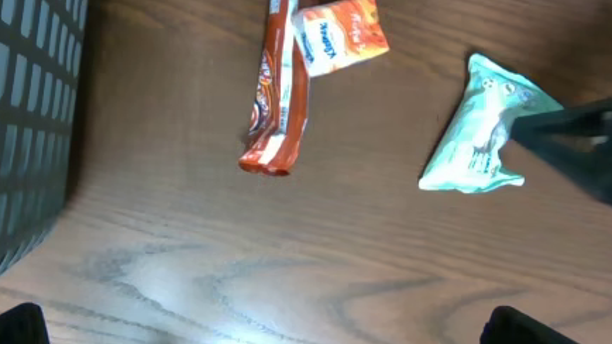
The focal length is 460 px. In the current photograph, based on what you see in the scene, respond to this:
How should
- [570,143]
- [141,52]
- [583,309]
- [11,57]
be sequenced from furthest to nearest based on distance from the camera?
[583,309], [141,52], [570,143], [11,57]

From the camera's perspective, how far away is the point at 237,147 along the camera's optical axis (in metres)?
0.40

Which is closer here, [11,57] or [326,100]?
[11,57]

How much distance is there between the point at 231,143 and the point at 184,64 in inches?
3.19

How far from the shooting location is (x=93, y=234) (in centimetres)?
38.1

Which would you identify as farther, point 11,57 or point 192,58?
point 192,58

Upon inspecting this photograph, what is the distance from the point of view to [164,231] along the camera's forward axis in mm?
392

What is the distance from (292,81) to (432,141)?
145mm

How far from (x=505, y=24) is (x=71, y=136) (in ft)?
1.33

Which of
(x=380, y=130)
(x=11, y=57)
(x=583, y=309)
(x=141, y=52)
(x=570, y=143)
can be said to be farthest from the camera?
(x=583, y=309)

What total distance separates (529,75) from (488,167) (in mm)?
95

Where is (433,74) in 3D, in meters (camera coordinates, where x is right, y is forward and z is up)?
(0.115, 0.431, 0.090)

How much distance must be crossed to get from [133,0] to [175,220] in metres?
0.20

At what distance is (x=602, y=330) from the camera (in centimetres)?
46.0

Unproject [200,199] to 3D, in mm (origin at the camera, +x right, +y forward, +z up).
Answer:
(-93, 397, -24)

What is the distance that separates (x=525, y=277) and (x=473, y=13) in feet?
0.82

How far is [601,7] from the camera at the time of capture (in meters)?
0.46

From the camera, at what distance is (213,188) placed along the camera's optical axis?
39.8 cm

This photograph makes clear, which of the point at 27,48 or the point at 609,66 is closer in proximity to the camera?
the point at 27,48

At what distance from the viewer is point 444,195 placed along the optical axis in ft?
1.42

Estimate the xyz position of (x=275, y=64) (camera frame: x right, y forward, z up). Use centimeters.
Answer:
(-2.6, 37.8, 8.9)

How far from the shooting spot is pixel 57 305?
1.236 feet

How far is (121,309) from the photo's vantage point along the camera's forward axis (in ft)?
1.27
